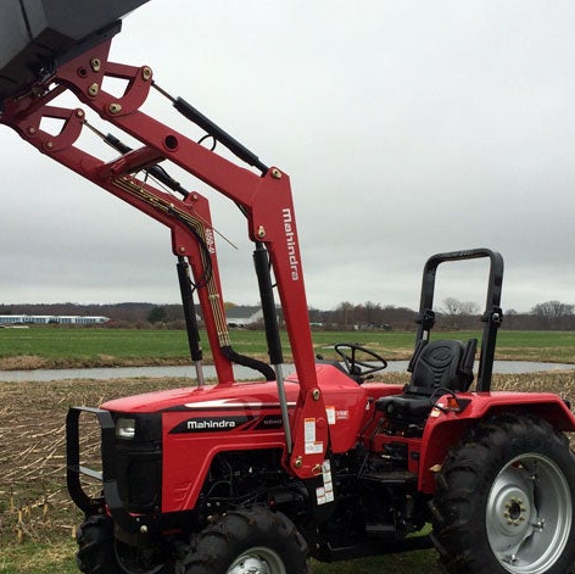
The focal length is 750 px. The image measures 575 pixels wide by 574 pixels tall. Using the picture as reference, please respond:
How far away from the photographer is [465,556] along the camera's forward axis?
15.8 ft

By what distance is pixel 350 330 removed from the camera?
78491 mm

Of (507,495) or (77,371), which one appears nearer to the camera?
(507,495)

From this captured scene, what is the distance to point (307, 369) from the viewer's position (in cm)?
475

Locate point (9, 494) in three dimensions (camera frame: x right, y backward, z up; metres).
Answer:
(-2.98, -8.03, -2.22)

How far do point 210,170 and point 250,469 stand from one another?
193cm

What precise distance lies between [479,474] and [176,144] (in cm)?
287

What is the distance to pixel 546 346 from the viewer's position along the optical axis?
58527 millimetres

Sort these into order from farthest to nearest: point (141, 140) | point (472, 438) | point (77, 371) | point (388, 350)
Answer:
point (388, 350) > point (77, 371) > point (472, 438) > point (141, 140)

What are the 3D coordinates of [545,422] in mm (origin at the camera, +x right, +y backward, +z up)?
(1881, -5503, -988)

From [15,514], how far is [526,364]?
36.5m

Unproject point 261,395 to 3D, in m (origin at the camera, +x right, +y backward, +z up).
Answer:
(-0.17, -4.93, -0.71)

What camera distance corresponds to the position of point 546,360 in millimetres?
44146

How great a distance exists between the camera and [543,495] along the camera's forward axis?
5535 millimetres

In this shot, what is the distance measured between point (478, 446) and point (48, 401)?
43.3ft

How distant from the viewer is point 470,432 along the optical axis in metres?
5.29

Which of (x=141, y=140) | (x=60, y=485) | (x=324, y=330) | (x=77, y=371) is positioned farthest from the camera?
(x=324, y=330)

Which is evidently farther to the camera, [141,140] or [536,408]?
[536,408]

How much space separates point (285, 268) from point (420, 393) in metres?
1.73

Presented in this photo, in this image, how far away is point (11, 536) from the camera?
6.78 meters

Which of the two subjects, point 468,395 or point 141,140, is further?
point 468,395

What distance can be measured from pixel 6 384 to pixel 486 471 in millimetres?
19094

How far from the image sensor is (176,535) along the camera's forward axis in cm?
471
